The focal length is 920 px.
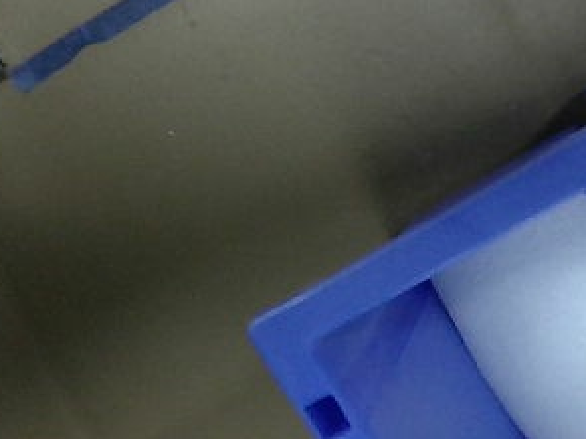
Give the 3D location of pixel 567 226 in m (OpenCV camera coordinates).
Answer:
(0.092, 0.002, 0.300)

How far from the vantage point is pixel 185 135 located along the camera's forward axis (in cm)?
36.2

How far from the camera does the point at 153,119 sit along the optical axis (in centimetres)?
36.4

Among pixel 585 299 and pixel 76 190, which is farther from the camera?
pixel 76 190

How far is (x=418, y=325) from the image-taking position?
28.9 centimetres

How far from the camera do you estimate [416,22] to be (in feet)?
1.074

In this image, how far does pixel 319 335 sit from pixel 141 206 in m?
0.175

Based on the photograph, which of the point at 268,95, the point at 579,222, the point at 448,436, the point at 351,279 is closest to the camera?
the point at 351,279

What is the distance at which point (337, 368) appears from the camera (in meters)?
0.220

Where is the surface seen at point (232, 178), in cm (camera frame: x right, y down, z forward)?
(-2.3, -1.6, 36.0)

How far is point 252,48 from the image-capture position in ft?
1.140

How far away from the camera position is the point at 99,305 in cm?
38.7

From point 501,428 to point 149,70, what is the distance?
7.37 inches

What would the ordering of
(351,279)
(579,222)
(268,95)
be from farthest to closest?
(268,95), (579,222), (351,279)

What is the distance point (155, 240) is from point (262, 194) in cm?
4.9

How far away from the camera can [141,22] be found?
0.358m

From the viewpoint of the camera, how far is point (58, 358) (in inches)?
15.68

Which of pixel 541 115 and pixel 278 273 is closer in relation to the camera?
pixel 541 115

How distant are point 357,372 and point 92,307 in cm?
18.7

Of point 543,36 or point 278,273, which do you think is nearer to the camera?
point 543,36

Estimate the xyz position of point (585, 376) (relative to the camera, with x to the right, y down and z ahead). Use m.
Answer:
(0.101, 0.055, 0.308)

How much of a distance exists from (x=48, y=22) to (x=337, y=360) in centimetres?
20.9

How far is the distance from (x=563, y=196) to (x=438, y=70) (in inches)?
5.94
